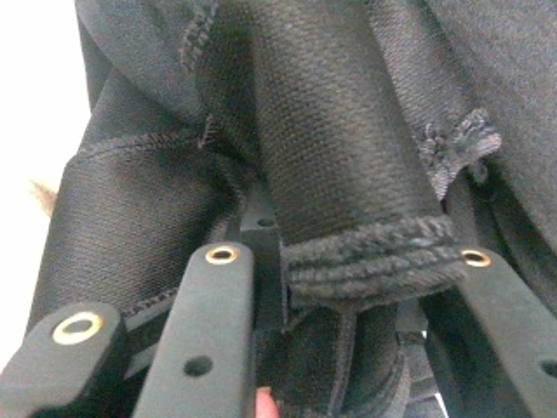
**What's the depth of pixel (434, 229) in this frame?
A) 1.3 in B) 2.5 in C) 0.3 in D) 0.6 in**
B) 2.5 in

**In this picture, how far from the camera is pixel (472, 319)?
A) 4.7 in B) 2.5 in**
B) 2.5 in

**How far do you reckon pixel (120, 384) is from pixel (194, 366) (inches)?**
0.5 in.

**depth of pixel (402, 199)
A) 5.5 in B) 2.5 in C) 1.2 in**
B) 2.5 in

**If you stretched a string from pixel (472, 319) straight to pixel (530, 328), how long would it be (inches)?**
0.3 in.

